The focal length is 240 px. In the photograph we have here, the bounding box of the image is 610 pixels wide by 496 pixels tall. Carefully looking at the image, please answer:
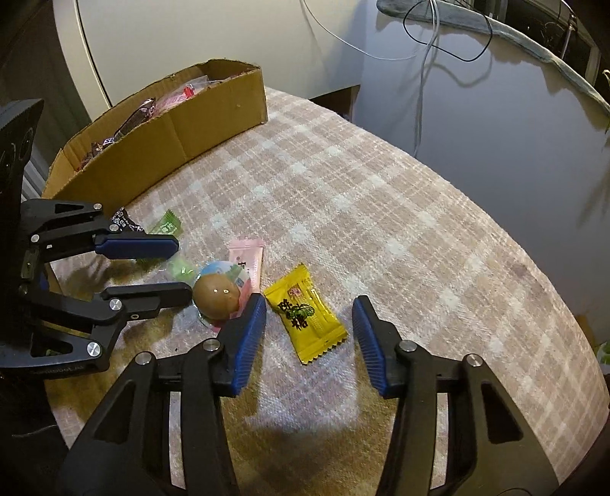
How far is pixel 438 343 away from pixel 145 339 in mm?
180

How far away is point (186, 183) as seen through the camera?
188 millimetres

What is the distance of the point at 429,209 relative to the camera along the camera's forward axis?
163mm

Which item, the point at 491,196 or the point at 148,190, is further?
the point at 491,196

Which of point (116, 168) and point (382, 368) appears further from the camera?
point (116, 168)

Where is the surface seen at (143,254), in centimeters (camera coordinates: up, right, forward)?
(-0.9, -11.0, 13.3)

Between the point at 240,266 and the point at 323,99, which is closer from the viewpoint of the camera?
the point at 240,266

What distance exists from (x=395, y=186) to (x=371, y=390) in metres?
0.147

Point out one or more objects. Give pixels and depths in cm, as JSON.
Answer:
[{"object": "yellow candy packet", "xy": [305, 315], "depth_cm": 11.7}]

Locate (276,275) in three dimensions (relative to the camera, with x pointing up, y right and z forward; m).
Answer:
(-0.020, -0.017, 0.139)

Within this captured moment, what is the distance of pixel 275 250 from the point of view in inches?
5.85

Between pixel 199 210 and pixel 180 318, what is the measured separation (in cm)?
8.5

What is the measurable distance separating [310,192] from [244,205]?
5.0 cm

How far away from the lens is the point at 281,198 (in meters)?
0.172

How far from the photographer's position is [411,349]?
7.1 centimetres

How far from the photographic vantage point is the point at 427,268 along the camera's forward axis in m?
0.138

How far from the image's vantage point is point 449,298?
126 mm

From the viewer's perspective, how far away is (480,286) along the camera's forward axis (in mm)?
127
